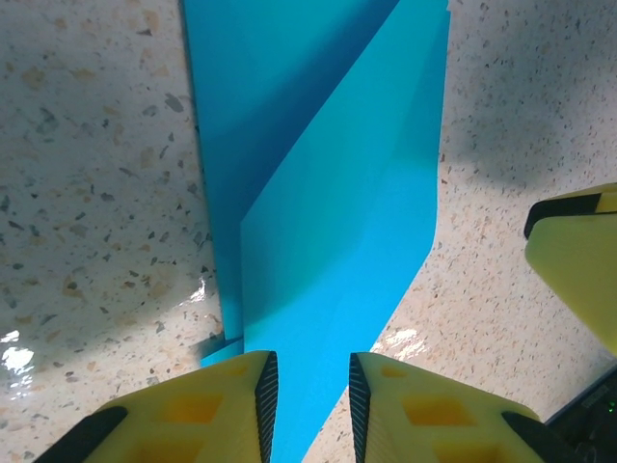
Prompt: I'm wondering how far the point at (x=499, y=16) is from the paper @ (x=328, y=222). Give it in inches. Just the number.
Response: 4.2

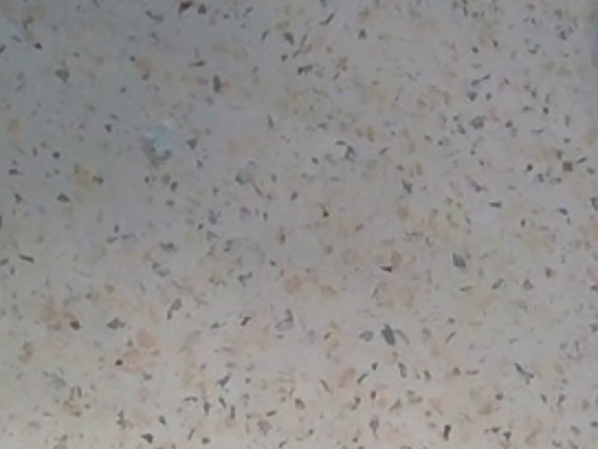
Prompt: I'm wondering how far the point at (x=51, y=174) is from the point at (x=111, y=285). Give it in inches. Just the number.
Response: 1.1

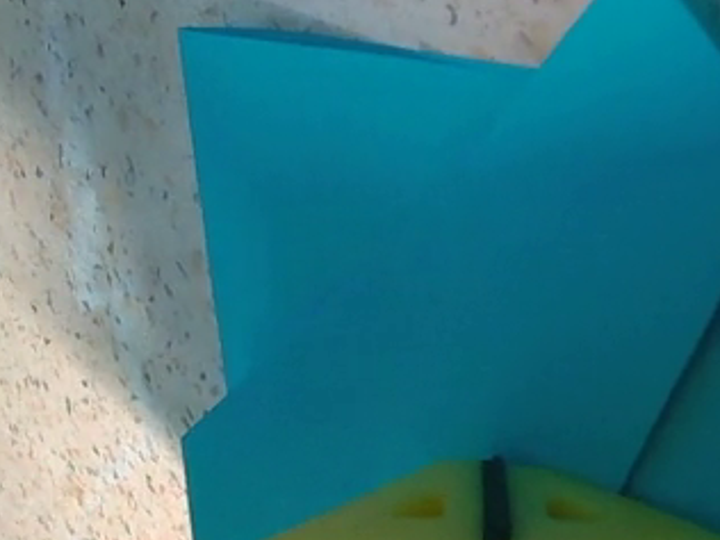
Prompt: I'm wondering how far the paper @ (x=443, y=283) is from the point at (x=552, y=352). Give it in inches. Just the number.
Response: 0.5

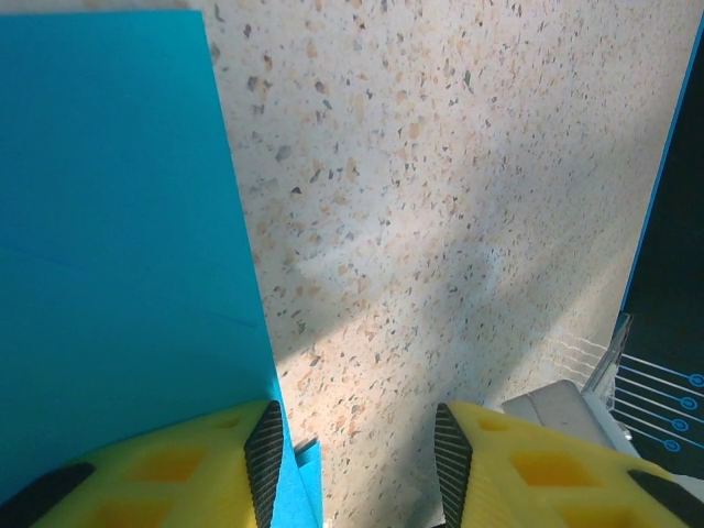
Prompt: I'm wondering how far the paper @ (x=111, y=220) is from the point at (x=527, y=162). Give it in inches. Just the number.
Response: 6.1

